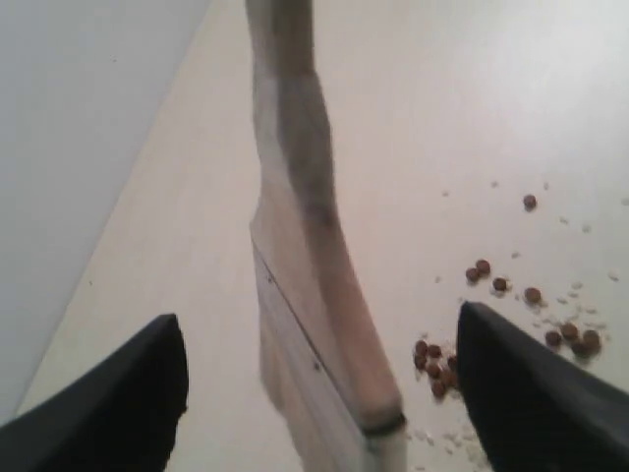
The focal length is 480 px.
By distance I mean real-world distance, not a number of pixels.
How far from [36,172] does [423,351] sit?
0.428 meters

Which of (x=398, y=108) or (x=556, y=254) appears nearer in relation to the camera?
(x=556, y=254)

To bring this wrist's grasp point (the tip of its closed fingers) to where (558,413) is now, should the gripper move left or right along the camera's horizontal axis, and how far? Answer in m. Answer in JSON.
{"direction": "right", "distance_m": 0.035}

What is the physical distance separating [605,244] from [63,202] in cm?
49.9

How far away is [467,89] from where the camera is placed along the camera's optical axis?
37.9 cm

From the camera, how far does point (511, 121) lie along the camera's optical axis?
0.341 metres

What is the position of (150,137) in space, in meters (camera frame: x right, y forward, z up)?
(-0.208, 0.624, 0.099)

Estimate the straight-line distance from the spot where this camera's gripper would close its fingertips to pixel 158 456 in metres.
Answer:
0.042

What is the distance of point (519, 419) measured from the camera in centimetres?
8.7

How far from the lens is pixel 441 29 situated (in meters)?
0.434

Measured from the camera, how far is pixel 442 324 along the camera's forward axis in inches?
11.39

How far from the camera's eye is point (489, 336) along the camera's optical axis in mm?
97

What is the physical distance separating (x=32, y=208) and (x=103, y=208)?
0.263ft

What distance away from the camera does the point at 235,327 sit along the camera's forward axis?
0.375 metres

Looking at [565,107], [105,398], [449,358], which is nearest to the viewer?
[105,398]

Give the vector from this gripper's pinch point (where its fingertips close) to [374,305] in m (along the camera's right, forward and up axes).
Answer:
(0.040, 0.201, -0.029)

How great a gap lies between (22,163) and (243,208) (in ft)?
0.771

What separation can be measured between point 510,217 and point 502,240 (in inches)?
0.64

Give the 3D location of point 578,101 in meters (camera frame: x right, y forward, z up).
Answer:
(0.175, 0.322, 0.074)

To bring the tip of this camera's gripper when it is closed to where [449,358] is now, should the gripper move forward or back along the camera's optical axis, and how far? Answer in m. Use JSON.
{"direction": "forward", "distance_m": 0.155}

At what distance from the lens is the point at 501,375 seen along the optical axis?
9.4 cm

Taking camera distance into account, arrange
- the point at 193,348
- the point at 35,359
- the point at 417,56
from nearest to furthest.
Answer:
the point at 193,348 < the point at 417,56 < the point at 35,359

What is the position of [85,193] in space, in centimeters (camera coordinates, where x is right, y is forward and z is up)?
(-25.4, 54.7, 2.4)

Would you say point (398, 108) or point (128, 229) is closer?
point (398, 108)

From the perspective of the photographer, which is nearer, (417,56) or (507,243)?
(507,243)

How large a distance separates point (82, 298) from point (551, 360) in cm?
51.1

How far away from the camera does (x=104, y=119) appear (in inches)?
22.60
